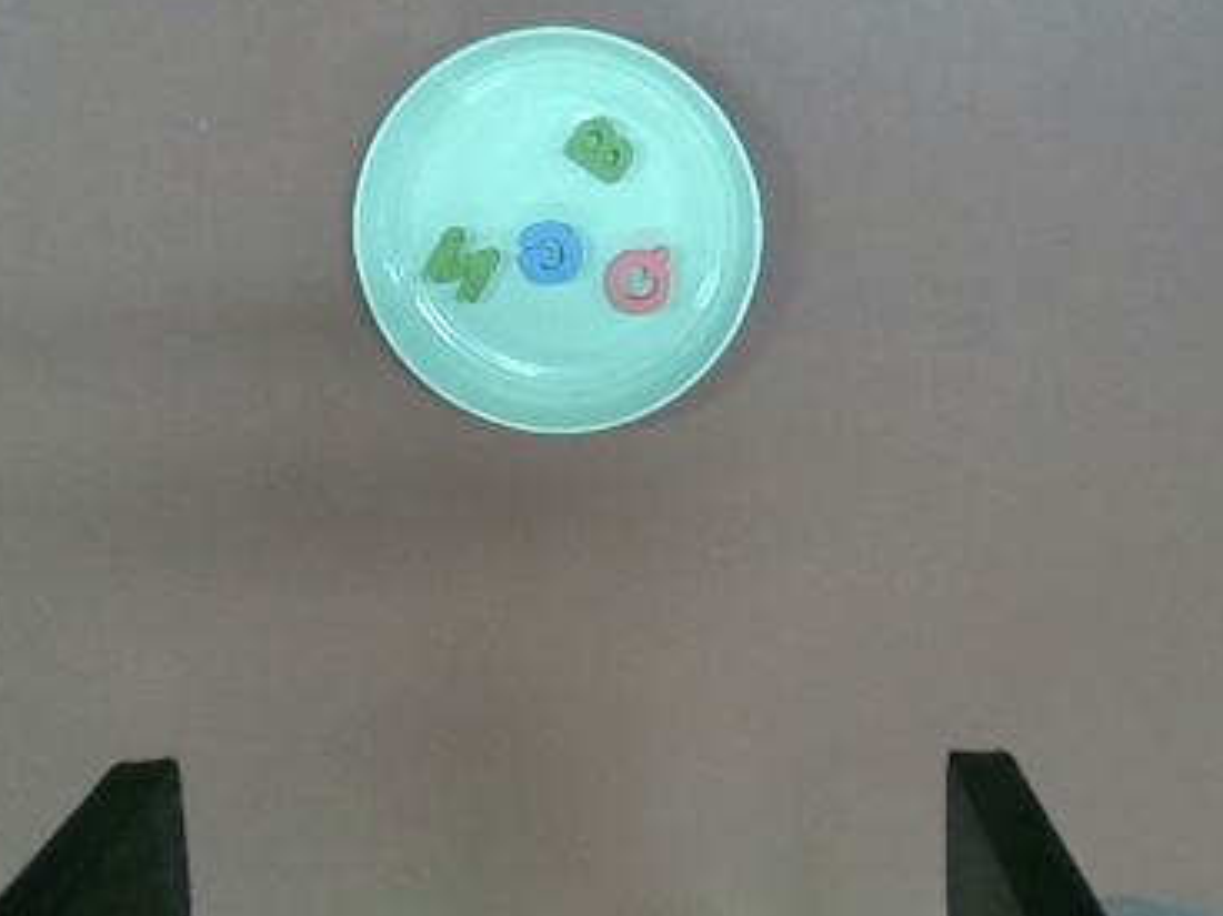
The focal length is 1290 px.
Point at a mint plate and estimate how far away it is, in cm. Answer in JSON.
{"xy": [474, 171], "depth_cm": 64.1}
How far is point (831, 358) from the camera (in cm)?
65.6
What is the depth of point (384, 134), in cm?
61.8
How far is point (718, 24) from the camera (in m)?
0.629
